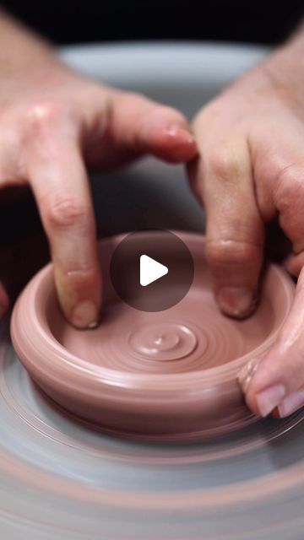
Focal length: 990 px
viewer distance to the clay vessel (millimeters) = 407
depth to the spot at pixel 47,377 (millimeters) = 372
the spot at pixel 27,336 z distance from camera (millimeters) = 388
